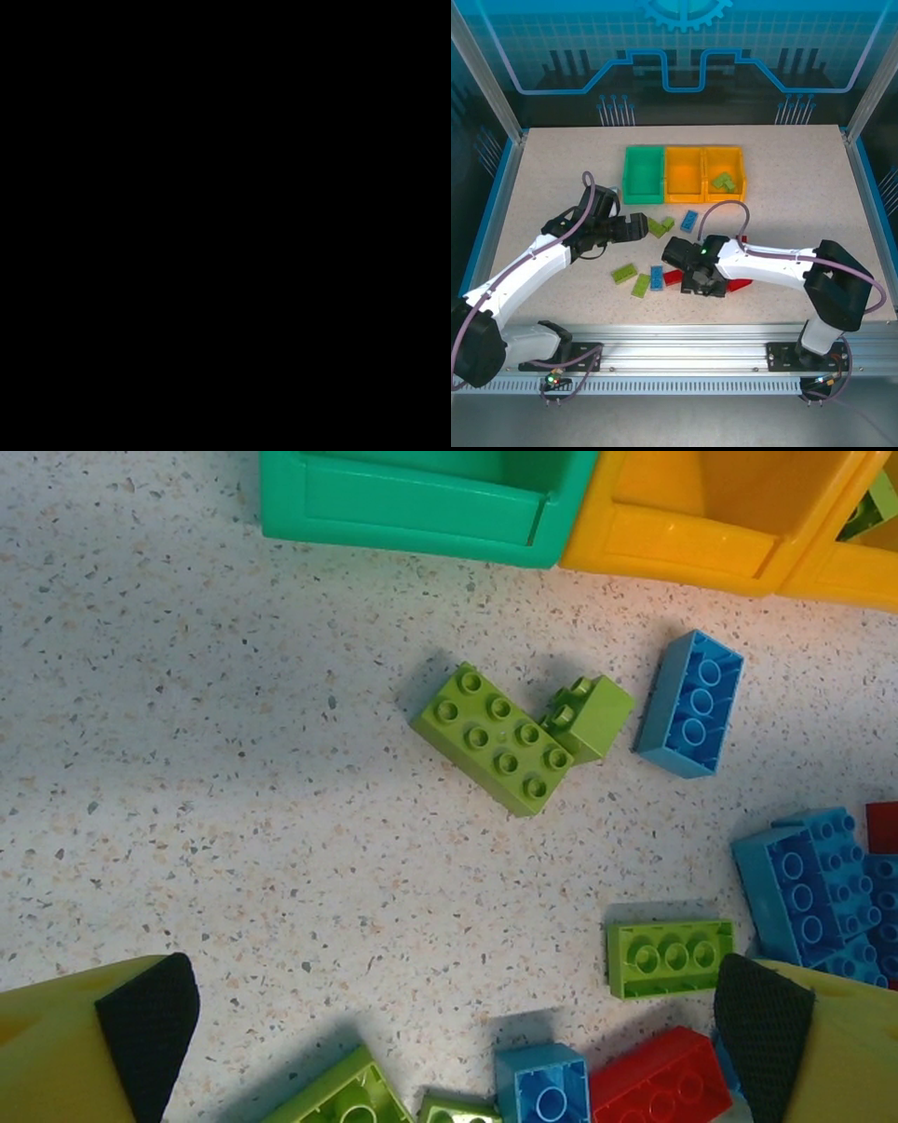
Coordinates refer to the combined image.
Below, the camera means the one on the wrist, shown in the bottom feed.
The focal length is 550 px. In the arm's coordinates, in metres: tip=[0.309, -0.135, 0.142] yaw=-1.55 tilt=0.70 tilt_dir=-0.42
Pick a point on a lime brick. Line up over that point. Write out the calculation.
Lime brick: pixel (495, 738)
Going straight down, the gripper lands at: (345, 919)
Offset right in the picture ≈ 0.055 m
Offset up in the picture ≈ 0.073 m
Picture right, in the arm's axes = (cos(yaw), sin(yaw)) = (cos(-1.55), sin(-1.55)) = (0.021, -1.000)
Picture up, in the arm's axes = (-sin(yaw), cos(yaw)) = (1.000, 0.021)
Move = offset right × picture right + offset up × picture up = 0.055 × (0.021, -1.000) + 0.073 × (1.000, 0.021) = (0.074, -0.053) m
Goal = tip + move = (0.309, -0.135) + (0.074, -0.053) = (0.383, -0.188) m
Distance to move = √(0.074² + (-0.053)²) = 0.091 m
Lined up before the move (within 0.02 m)? 0.091 ≥ 0.02, so no
